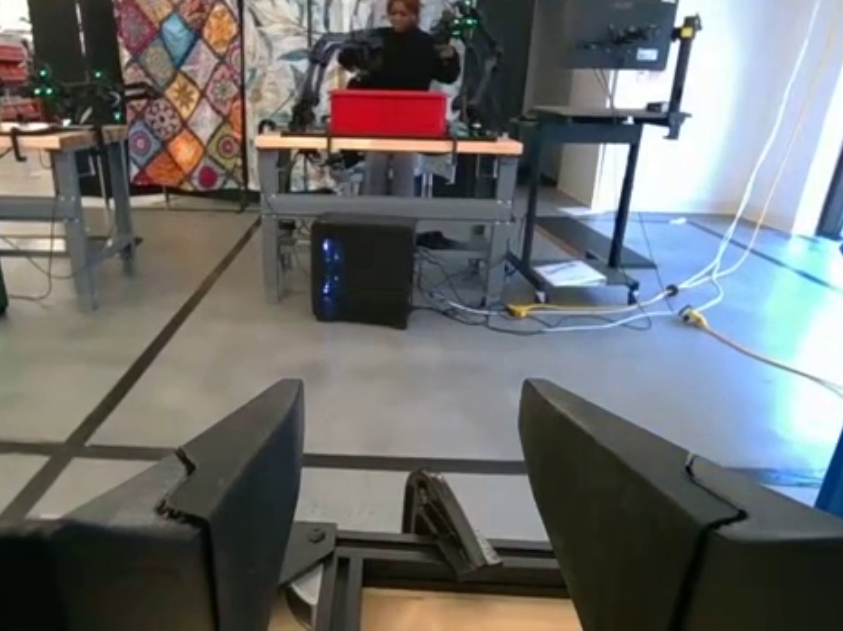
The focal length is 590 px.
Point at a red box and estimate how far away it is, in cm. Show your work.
Pixel: (391, 114)
Opposite edges: (331, 113), (445, 113)
Size in the image = 445 - 331 = 114 px
Actual size ≈ 52.6 cm
Distance from the camera = focal length * actual size / size in the image = 590 * 52.6 / 114 = 272.2 cm
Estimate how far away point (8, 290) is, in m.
3.030
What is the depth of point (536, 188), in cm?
311.6
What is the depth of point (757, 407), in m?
2.157
